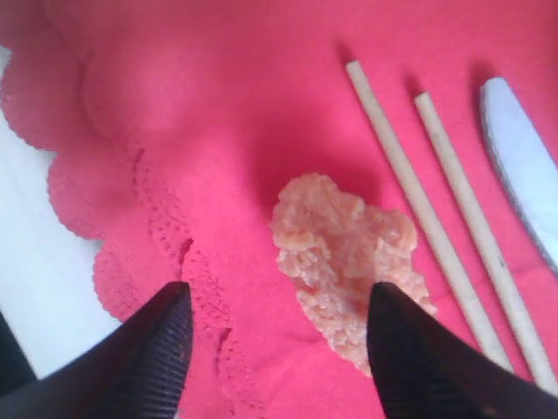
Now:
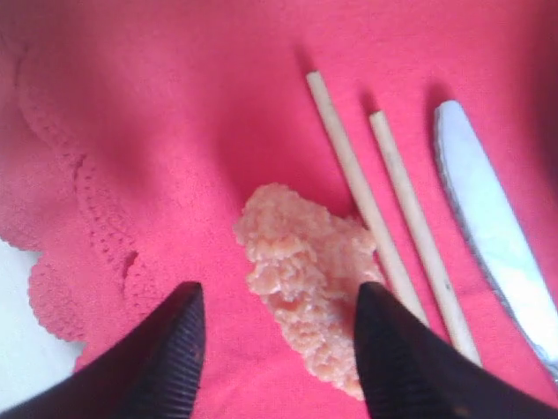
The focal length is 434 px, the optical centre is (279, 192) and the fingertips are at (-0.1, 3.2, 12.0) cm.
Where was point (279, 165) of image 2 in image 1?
[318, 155]
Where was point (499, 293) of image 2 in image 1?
[555, 269]
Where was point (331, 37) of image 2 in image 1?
[371, 25]
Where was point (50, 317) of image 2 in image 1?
[113, 302]
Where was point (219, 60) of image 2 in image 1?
[259, 56]
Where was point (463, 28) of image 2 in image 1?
[505, 6]
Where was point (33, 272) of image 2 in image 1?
[97, 259]
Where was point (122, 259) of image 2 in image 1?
[178, 246]
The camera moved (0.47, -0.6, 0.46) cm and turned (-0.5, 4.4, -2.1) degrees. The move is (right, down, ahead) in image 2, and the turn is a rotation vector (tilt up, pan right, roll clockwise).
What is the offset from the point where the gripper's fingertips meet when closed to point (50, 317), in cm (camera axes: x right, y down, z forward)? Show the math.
In image 1: (113, 302)
Lens distortion: small
Corrected for the turn = (113, 302) rotated by (0.5, -4.4, 2.1) degrees = (70, 295)
Disparity in y = 295 - 317 = -22 px
Pixels from centre = 295 - 192 = 103 px
Depth = (focal length * move down - pixels from centre * move ahead) / disparity = (434 * (-0.6) - 103 * 0.46) / (-22) = (-260.4 - 47.38) / (-22) = -307.78 / (-22) = 14.0 cm
Right of the camera = (x - centre x) * depth / focal length = (50 - 279) * 14.0 / 434 = -7.4 cm
Down from the camera = (y - centre y) * depth / focal length = (317 - 192) * 14.0 / 434 = 4.0 cm
Offset = (right, down, depth) - fingertips = (-7.4, 4.0, 14.0) - (-0.1, 3.2, 12.0) = (-7.3, 0.8, 2.0) cm
Between the fingers? no
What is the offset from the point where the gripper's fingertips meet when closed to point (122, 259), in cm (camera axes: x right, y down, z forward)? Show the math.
In image 1: (178, 246)
Lens distortion: small
Corrected for the turn = (178, 246) rotated by (0.5, -4.4, 2.1) degrees = (140, 239)
Disparity in y = 239 - 259 = -20 px
Pixels from centre = 239 - 192 = 47 px
Depth = (focal length * move down - pixels from centre * move ahead) / disparity = (434 * (-0.6) - 47 * 0.46) / (-20) = (-260.4 - 21.62) / (-20) = -282.02 / (-20) = 14.1 cm
Right of the camera = (x - centre x) * depth / focal length = (122 - 279) * 14.1 / 434 = -5.1 cm
Down from the camera = (y - centre y) * depth / focal length = (259 - 192) * 14.1 / 434 = 2.2 cm
Offset = (right, down, depth) - fingertips = (-5.1, 2.2, 14.1) - (-0.1, 3.2, 12.0) = (-5.0, -1.0, 2.1) cm
Between the fingers? no
